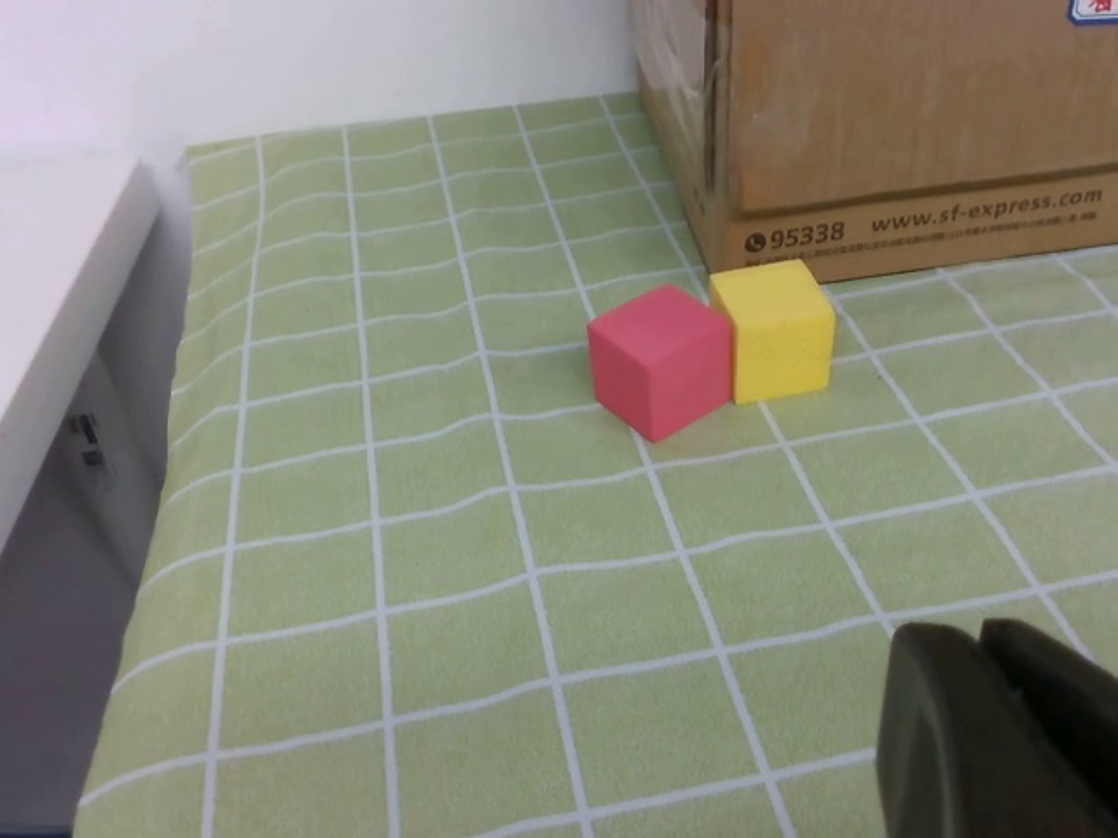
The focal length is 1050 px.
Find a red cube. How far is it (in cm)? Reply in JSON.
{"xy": [661, 350], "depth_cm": 36.3}
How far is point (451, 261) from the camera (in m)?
0.494
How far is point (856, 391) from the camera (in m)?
0.394
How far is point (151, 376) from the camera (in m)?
0.704
